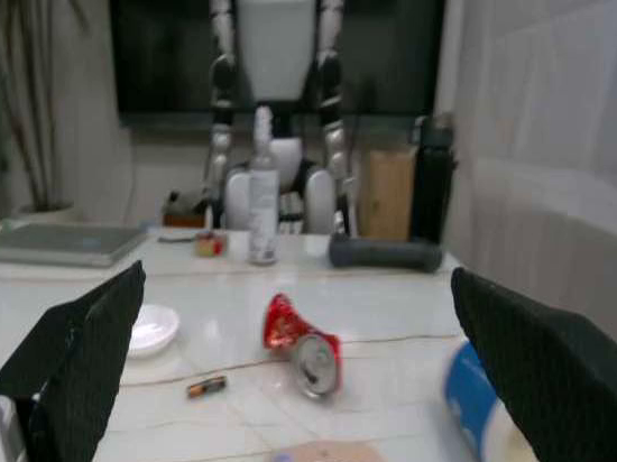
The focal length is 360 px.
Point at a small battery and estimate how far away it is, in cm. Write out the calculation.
Position in the image: (204, 388)
Edge pixels: (187, 392), (227, 380)
Size in pixels = sqrt((227 - 187)^2 + (392 - 380)^2) = 42 px
Real size: about 4.3 cm
Distance = focal length * real size / size in pixels = 360 * 4.3 / 42 = 36.9 cm
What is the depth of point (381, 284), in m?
0.631
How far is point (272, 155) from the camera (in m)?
0.660
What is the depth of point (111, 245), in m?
0.744
